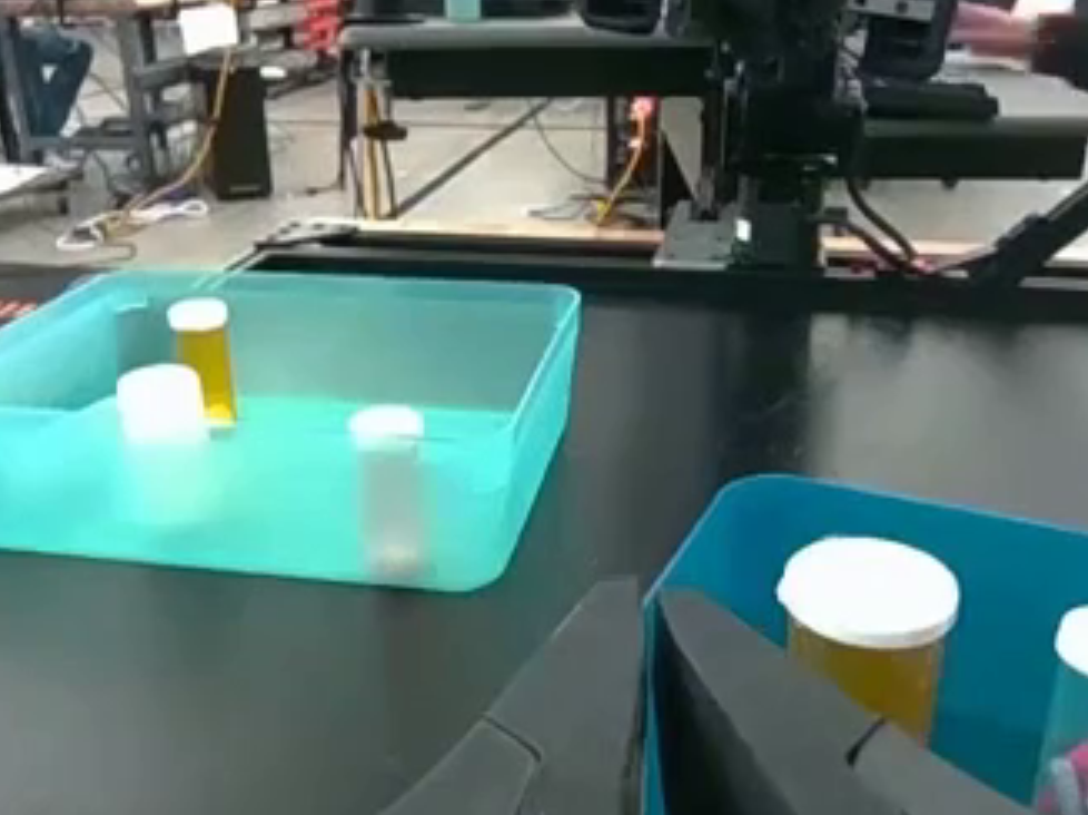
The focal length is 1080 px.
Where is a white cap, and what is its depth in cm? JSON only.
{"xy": [866, 592], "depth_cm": 28.4}
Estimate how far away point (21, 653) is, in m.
0.40
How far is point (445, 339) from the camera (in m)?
0.55
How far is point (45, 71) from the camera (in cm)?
363.0
